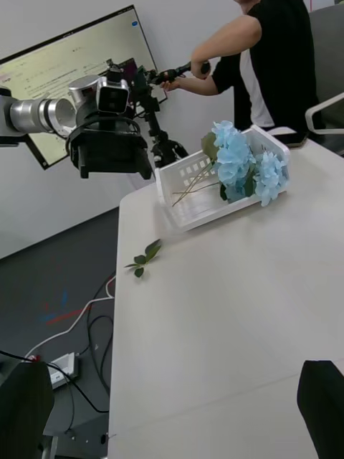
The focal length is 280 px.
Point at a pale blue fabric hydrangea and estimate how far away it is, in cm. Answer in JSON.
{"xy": [269, 176], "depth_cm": 71.7}
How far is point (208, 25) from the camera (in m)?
2.093
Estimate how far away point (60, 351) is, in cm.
169.3
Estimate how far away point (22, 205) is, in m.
2.679
